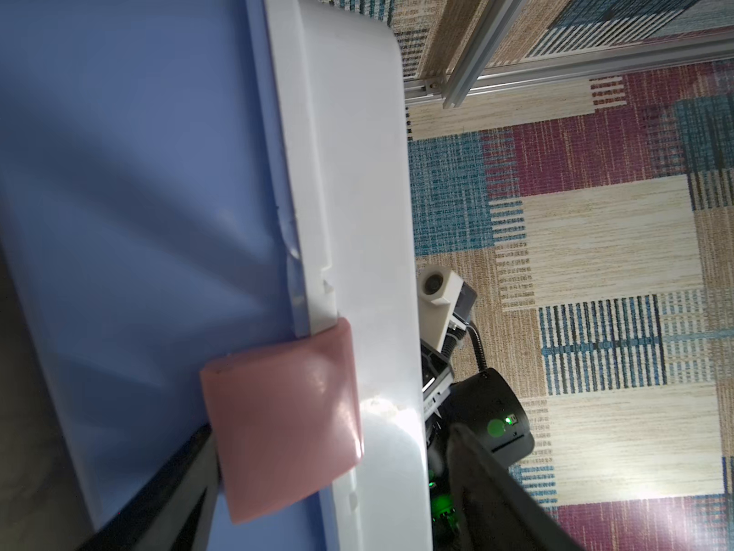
the pink latch at (283, 430) distance from viewpoint (centimeters)	9
the spot at pixel (202, 46) distance from viewpoint (centimeters)	7
the spot at pixel (331, 235) distance from viewpoint (centimeters)	9
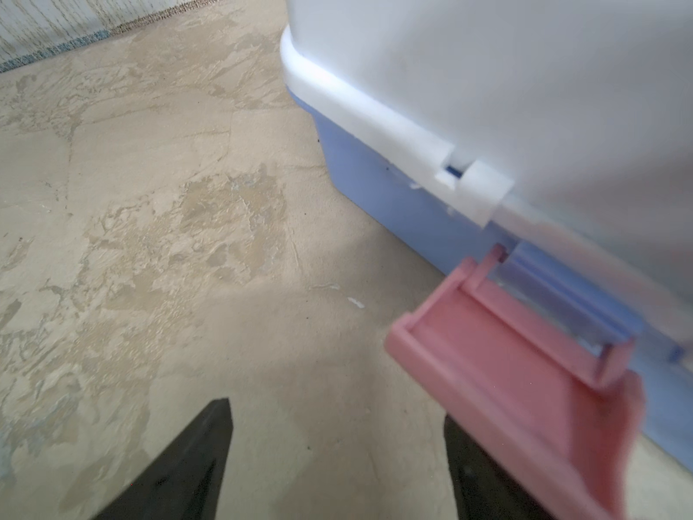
the spot at pixel (85, 183) distance from viewpoint (centimeters)	22
the spot at pixel (393, 70) distance from viewpoint (centimeters)	8
the spot at pixel (487, 60) distance from viewpoint (centimeters)	6
